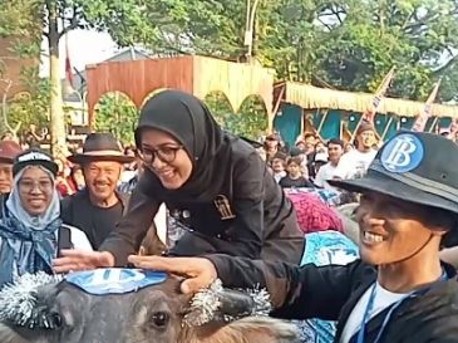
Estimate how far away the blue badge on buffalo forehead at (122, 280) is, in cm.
227.7
